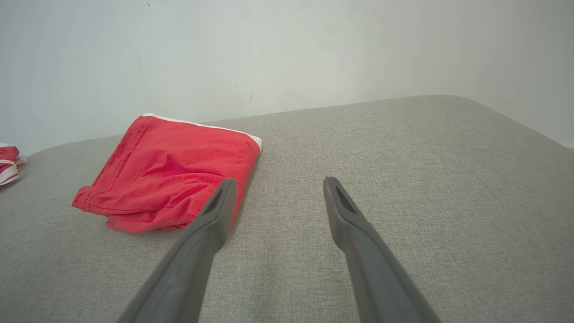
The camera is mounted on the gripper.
which of the folded garment seen at (175, 175) and pixel (333, 55) does the camera see from farther away
(1) pixel (333, 55) (2) the folded garment seen at (175, 175)
(1)
Can you see whether pixel (101, 294) or pixel (344, 155) is farther from the camera?
(1) pixel (101, 294) (2) pixel (344, 155)
(2)
Find the depth of pixel (492, 121).
(1) 32.3 cm (2) 101.9 cm (3) 57.3 cm
(1)
